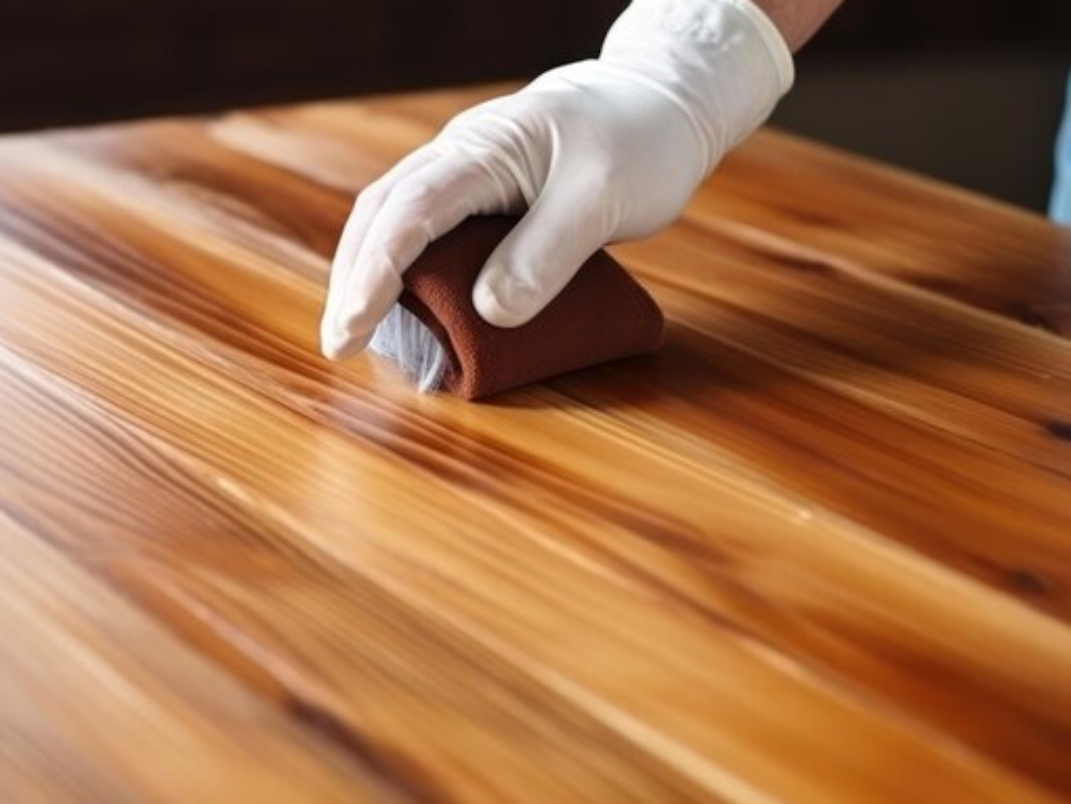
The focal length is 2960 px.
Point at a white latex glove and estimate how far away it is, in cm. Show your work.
Position in the image: (570, 156)
Edges: (322, 324), (775, 30)
Size in the image = sqrt((775 - 322)**2 + (324 - 30)**2) = 540 px
Actual size ~ 19.7 cm
Depth = focal length * actual size / size in the image = 2960 * 19.7 / 540 = 108.0 cm
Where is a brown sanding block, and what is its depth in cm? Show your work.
Position in the image: (536, 343)
Edges: (400, 301), (662, 334)
Size in the image = sqrt((662 - 400)**2 + (334 - 301)**2) = 264 px
Actual size ~ 9.4 cm
Depth = focal length * actual size / size in the image = 2960 * 9.4 / 264 = 105.4 cm
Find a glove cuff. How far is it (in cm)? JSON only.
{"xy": [704, 57], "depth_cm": 113.0}
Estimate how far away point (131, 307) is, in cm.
110.7
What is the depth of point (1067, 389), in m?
1.082
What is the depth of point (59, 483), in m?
0.943
